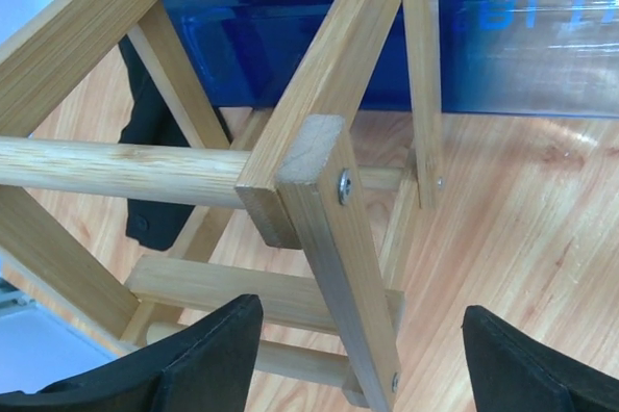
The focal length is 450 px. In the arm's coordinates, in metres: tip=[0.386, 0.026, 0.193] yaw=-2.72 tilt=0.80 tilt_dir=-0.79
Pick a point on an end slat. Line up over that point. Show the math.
End slat: pixel (341, 259)
Going straight down, the gripper lands at: (389, 291)
Error right in the picture ~ 0.013 m (measured parallel to the ground, though from here the point appears left of the landing spot)
Error up in the picture ~ 0.025 m
Picture right, in the arm's axes = (cos(yaw), sin(yaw)) = (cos(-2.72), sin(-2.72)) = (-0.912, -0.409)
Picture up, in the arm's axes = (-sin(yaw), cos(yaw)) = (0.409, -0.912)
Move = error right * picture right + error up * picture up = 0.013 * (-0.912, -0.409) + 0.025 * (0.409, -0.912) = (-0.002, -0.028) m
New position = tip + move = (0.386, 0.026) + (-0.002, -0.028) = (0.384, -0.002) m
Length of the move = sqrt((-0.002)**2 + (-0.028)**2) = 0.028 m
Lined up to begin with (within 0.02 m)? 0.028 >= 0.02, so no
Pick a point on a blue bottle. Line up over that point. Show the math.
Blue bottle: pixel (539, 51)
Going straight down, the gripper lands at: (389, 291)
Error right in the picture ~ 0.051 m
Error up in the picture ~ 0.108 m
Picture right, in the arm's axes = (cos(yaw), sin(yaw)) = (cos(-2.72), sin(-2.72)) = (-0.912, -0.409)
Picture up, in the arm's axes = (-sin(yaw), cos(yaw)) = (0.409, -0.912)
Move = error right * picture right + error up * picture up = 0.051 * (-0.912, -0.409) + 0.108 * (0.409, -0.912) = (-0.002, -0.119) m
New position = tip + move = (0.386, 0.026) + (-0.002, -0.119) = (0.384, -0.093) m
Length of the move = sqrt((-0.002)**2 + (-0.119)**2) = 0.119 m
Lined up to begin with (within 0.02 m)? 0.119 >= 0.02, so no
